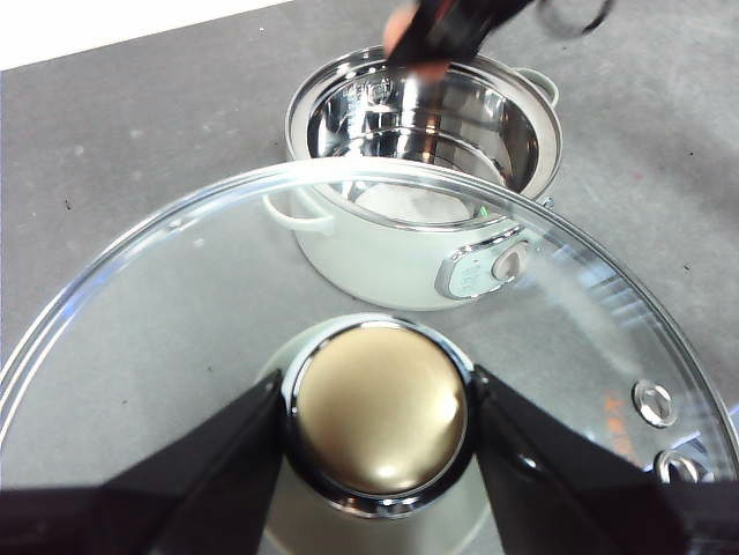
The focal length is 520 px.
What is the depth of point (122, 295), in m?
0.503
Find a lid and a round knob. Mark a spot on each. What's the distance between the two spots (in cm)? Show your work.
Lid: at (168, 326), depth ≈ 48.7 cm
Round knob: at (381, 405), depth ≈ 10.6 cm
Offset across the image ≈ 19.6 cm
Depth offset = 48.7 − 10.6 = 38.1 cm
Distance = √(offset across the image² + depth offset²) = √(19.6² + 38.1²) = 42.8 cm
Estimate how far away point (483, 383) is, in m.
0.118
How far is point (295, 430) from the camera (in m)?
0.107
